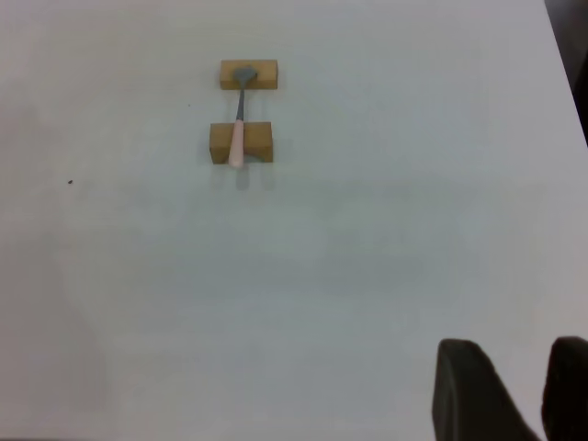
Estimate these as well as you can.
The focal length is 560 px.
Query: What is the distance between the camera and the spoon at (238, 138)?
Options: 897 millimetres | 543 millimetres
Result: 543 millimetres
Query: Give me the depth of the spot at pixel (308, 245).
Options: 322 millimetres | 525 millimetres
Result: 525 millimetres
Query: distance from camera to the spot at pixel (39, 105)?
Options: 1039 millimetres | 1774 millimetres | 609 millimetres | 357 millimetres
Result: 609 millimetres
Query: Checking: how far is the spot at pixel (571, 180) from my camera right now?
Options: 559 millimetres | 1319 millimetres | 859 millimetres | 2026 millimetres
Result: 559 millimetres
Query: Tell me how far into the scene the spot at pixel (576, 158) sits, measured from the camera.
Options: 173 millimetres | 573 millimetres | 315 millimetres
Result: 573 millimetres
